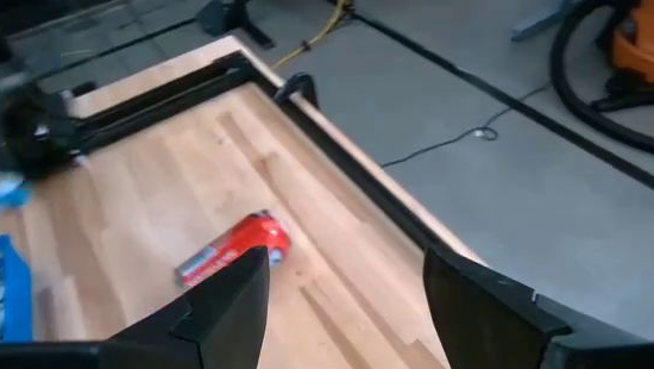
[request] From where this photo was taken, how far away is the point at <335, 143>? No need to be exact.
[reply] 56 centimetres.
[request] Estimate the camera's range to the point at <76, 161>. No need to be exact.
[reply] 60 centimetres.
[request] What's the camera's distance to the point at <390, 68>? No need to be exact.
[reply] 219 centimetres.
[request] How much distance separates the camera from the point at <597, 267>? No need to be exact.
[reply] 132 centimetres.
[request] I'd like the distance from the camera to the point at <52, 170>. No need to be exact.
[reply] 59 centimetres.
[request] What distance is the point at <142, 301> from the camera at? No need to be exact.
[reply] 43 centimetres.
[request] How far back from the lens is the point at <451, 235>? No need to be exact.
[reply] 45 centimetres.
